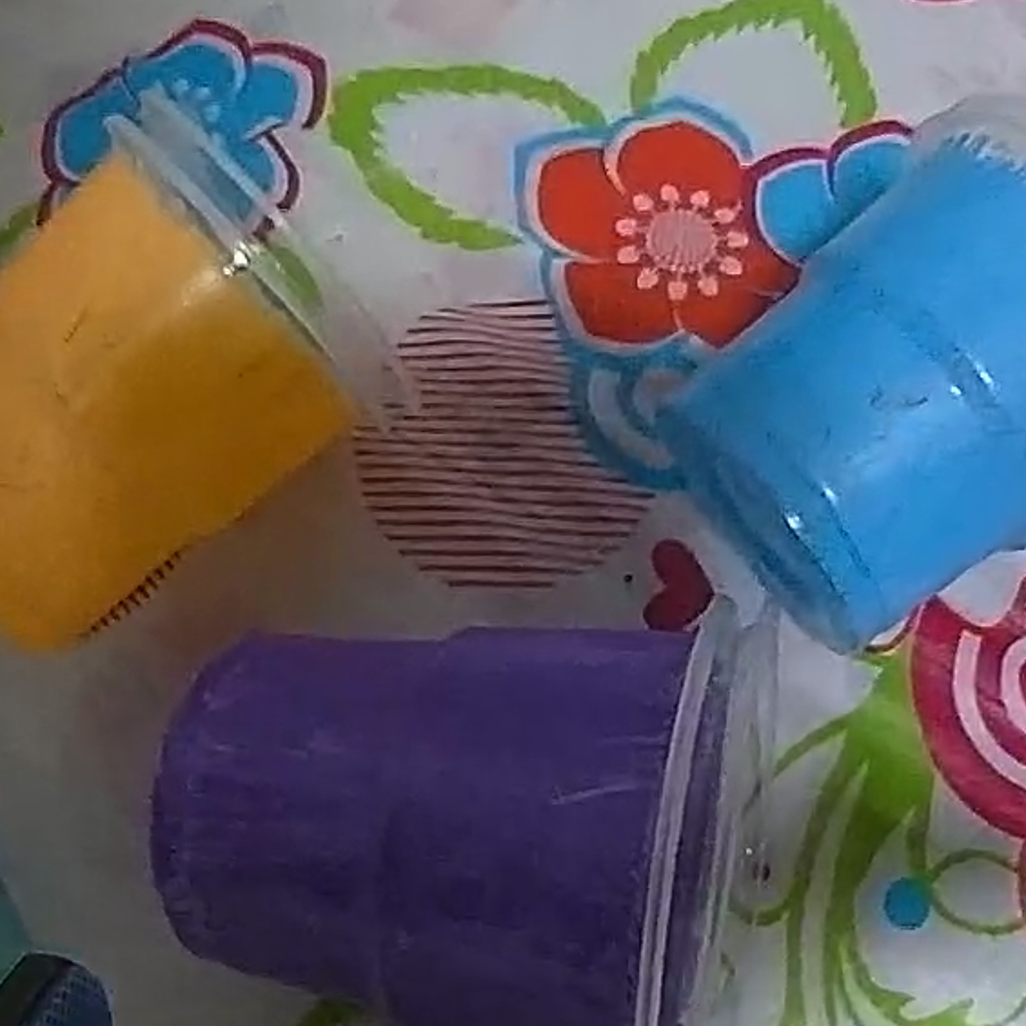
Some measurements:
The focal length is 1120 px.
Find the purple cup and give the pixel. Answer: column 453, row 839
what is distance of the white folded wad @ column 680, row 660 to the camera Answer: Not in view.
